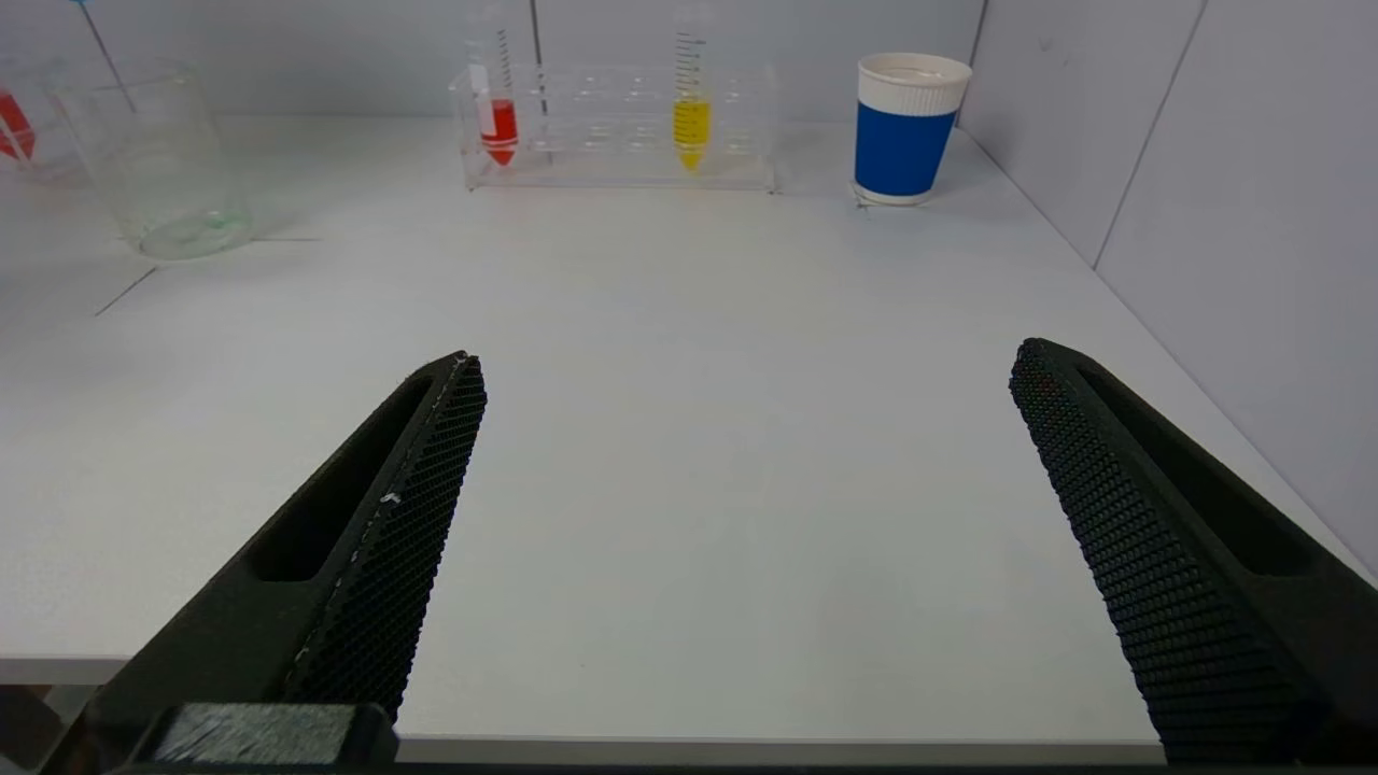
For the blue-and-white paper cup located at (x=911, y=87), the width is 6.3 cm.
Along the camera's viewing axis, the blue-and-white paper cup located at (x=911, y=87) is 46.0 cm out.
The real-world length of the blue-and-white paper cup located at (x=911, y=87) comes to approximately 11.0 cm.
